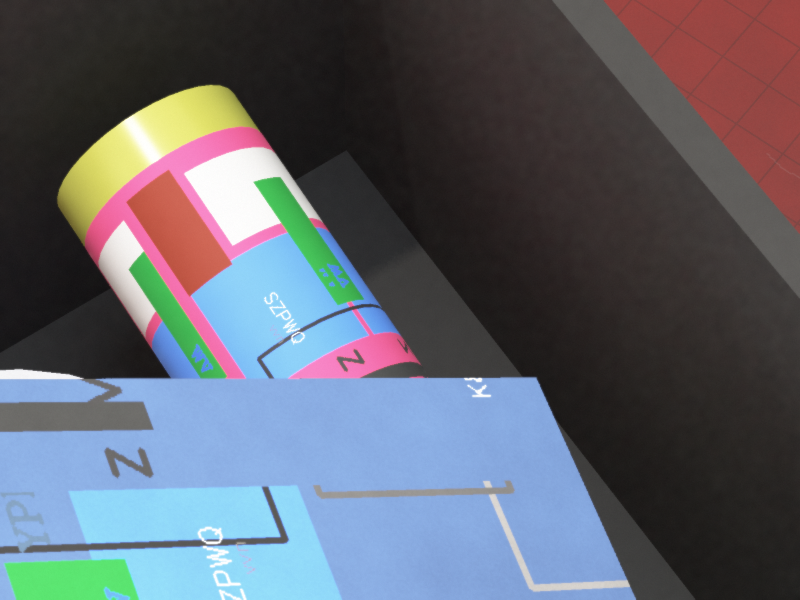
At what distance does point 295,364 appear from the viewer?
34.13 inches

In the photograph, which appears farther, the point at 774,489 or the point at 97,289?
the point at 97,289

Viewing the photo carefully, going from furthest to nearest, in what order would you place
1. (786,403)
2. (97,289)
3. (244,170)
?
(97,289) > (244,170) > (786,403)

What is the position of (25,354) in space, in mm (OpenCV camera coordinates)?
(-118, 17, 1026)

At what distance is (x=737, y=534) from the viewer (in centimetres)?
92.3

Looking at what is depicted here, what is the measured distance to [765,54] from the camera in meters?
1.08

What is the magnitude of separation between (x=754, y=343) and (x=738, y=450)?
0.198ft

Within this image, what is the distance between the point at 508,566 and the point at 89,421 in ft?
0.35

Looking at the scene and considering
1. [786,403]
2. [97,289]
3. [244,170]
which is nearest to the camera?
[786,403]

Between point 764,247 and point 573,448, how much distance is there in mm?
225

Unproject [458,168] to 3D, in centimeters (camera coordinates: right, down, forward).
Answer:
(1.7, -3.9, 96.9)

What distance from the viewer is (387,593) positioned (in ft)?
2.40

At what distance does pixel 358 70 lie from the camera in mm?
1004

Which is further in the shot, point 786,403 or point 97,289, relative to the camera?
point 97,289

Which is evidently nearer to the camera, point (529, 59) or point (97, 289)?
point (529, 59)

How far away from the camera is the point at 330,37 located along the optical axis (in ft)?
3.26

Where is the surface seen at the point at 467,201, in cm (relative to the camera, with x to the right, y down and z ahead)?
(2.0, -3.0, 97.8)

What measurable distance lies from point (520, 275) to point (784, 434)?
0.474 ft

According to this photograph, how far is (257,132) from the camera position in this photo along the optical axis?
0.91 meters

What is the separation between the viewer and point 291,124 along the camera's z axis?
40.29 inches

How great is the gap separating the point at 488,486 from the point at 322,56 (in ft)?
0.86

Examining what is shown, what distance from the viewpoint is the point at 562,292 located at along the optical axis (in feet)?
3.10

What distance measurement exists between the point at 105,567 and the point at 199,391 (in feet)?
0.20
